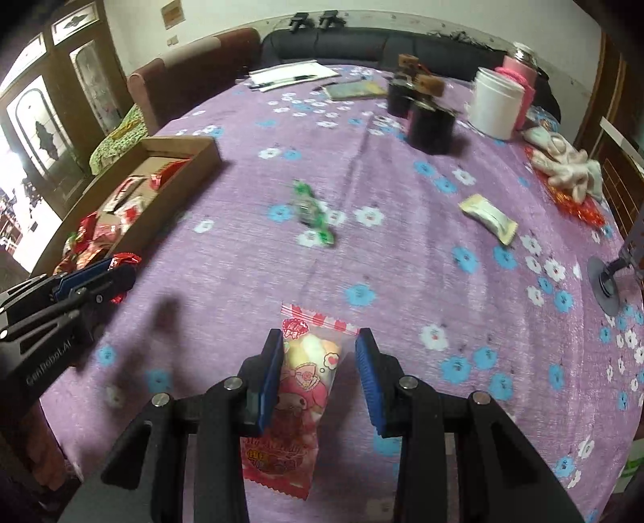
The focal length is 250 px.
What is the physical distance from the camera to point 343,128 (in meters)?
0.286

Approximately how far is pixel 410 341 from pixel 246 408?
0.380ft

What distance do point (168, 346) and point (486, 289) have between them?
24.8cm

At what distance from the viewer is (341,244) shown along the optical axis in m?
0.192

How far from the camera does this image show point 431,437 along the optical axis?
50mm

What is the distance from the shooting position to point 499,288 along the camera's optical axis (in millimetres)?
160

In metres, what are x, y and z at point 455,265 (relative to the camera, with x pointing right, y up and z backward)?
(0.106, 0.004, -0.174)

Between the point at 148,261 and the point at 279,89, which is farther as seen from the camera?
the point at 279,89

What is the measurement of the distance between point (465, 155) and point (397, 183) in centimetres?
12.0

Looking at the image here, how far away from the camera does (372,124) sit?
288 millimetres

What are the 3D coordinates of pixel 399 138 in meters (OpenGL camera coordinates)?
(0.098, 0.164, -0.265)

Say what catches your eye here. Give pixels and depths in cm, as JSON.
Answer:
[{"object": "pink marshmallow packet", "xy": [300, 386], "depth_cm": 10.0}]

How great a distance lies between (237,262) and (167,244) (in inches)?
3.39

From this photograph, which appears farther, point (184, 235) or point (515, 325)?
point (184, 235)

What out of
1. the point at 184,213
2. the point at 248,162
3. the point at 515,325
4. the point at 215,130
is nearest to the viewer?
the point at 515,325

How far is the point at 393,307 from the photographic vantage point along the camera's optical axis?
0.532 ft

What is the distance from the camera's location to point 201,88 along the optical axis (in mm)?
1042

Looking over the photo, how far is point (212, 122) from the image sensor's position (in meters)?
0.345
